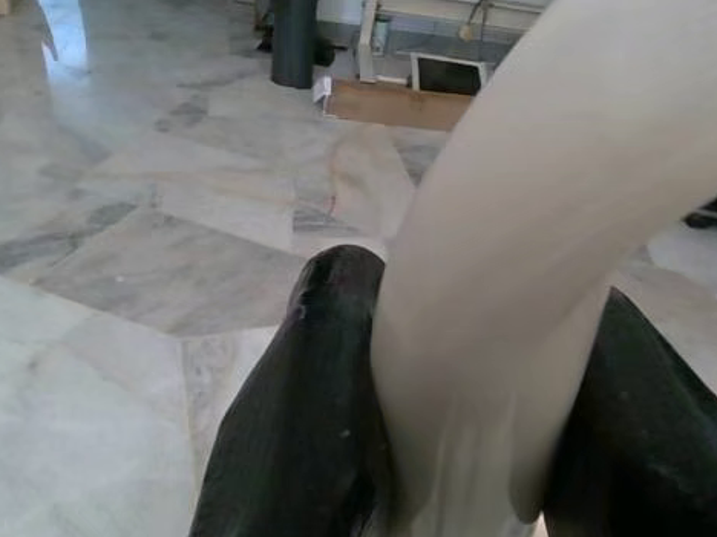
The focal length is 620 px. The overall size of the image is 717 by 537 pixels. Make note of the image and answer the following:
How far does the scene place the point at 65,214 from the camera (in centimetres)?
126.1

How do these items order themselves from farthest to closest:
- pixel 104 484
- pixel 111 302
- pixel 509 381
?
pixel 111 302, pixel 104 484, pixel 509 381

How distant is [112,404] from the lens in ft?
3.043

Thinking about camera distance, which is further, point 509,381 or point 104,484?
point 104,484

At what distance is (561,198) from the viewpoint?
0.066 m

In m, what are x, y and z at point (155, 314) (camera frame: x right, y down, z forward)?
(-0.360, 0.081, 1.083)

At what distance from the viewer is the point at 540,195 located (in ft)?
0.217

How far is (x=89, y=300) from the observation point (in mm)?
1084

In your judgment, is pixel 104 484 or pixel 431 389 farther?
pixel 104 484

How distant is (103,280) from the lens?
113.0cm

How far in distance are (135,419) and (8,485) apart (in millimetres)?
180

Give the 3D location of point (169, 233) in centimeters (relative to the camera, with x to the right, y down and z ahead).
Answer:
(-39.2, -7.4, 126.5)

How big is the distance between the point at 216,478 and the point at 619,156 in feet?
0.168

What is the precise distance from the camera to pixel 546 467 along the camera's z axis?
2.68 inches

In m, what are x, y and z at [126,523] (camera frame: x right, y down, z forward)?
(-0.303, 0.333, 0.797)

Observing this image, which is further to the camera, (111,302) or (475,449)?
(111,302)

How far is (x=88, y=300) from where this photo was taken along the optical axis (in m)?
1.084

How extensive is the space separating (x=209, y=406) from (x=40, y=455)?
24.0 cm

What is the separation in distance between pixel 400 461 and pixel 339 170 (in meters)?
1.520

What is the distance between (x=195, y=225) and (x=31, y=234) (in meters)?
0.316

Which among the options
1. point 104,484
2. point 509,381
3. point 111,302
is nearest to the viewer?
point 509,381

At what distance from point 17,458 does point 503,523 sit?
940mm

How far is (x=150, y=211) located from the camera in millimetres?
1309
